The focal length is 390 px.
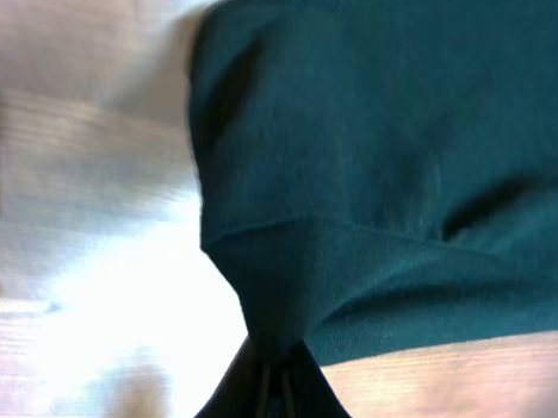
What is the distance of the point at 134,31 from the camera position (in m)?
0.253

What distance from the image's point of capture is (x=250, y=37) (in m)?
0.269

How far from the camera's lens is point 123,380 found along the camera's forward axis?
34.9 cm

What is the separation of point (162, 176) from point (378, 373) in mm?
312

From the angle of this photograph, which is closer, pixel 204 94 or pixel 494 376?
pixel 204 94

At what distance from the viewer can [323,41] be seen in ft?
0.915

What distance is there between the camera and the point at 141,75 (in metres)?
0.264

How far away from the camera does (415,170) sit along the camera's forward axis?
0.326 metres

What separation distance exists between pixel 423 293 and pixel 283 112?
21.8cm

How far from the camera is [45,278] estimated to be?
29.8cm

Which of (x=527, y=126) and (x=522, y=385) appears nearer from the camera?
(x=527, y=126)

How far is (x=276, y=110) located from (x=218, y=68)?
1.95 inches

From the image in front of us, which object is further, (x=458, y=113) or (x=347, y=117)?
(x=458, y=113)

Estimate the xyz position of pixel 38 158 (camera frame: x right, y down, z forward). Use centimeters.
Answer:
(-16.8, -3.5, 26.7)

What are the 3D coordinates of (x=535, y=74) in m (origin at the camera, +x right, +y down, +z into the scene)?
(0.216, -0.113, 0.324)

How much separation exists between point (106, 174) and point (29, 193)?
5.5 cm

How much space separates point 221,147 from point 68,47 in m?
0.117

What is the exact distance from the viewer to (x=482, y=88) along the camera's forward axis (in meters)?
0.319

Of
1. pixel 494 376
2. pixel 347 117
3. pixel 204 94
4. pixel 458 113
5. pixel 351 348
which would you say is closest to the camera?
pixel 204 94

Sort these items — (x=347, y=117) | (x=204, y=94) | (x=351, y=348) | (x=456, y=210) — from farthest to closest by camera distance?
1. (x=351, y=348)
2. (x=456, y=210)
3. (x=347, y=117)
4. (x=204, y=94)

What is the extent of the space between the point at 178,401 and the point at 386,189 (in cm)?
28.1

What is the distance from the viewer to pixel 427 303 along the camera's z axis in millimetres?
370

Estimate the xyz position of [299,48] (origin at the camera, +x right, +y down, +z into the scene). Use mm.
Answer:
(15, -114, 274)
